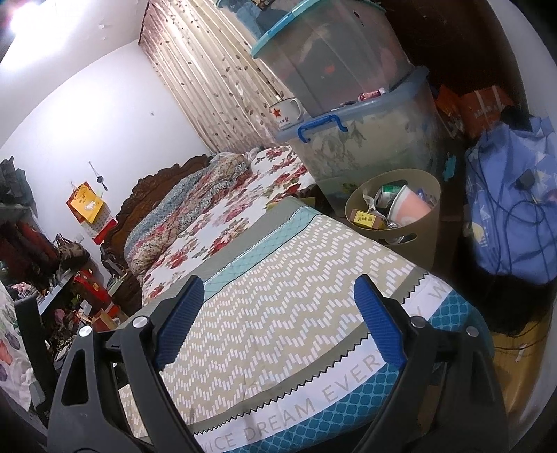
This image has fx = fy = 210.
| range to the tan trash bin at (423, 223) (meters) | 0.311 |
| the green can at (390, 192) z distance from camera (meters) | 0.420 |
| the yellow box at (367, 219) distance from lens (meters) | 0.360 |
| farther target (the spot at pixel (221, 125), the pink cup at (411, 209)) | spot at pixel (221, 125) |
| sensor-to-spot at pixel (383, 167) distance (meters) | 0.501 |
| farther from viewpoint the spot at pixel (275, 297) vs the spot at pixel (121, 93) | spot at pixel (121, 93) |
